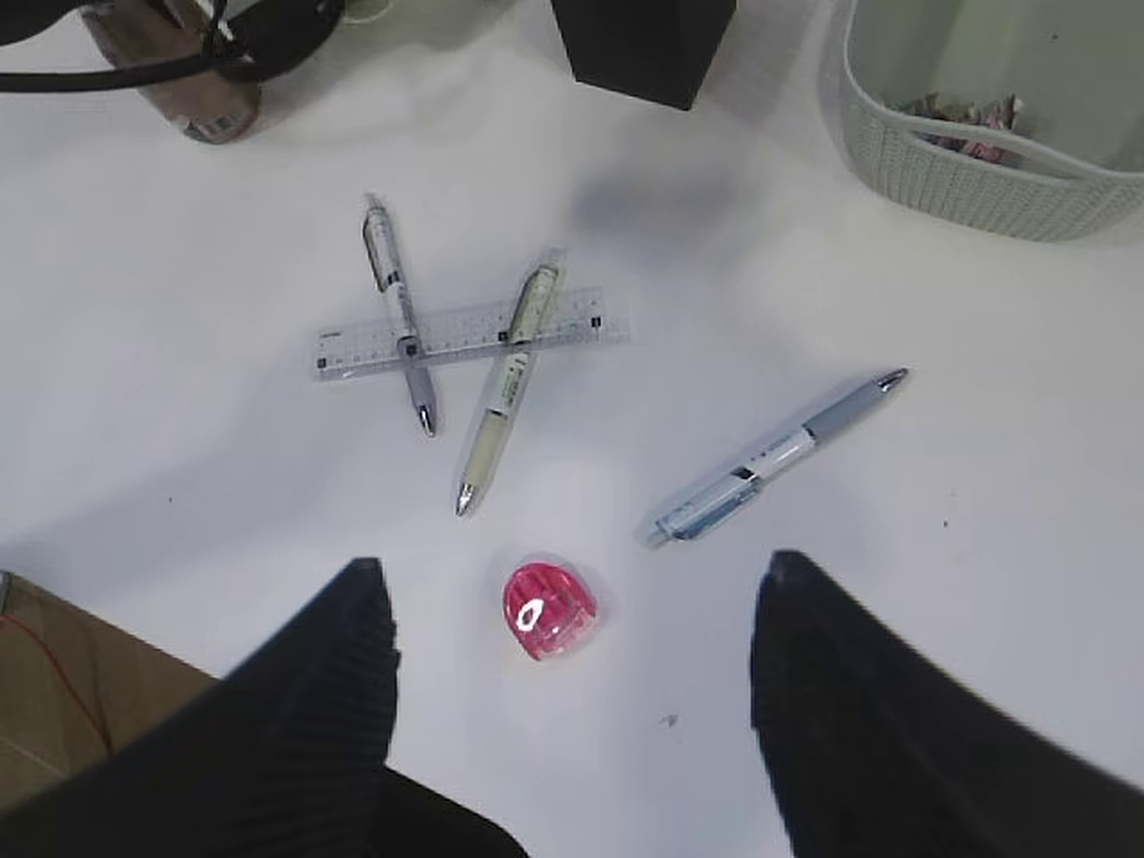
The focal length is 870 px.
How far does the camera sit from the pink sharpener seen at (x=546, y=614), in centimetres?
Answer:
I'd estimate 40.4 centimetres.
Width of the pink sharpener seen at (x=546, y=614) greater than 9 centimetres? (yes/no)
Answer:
No.
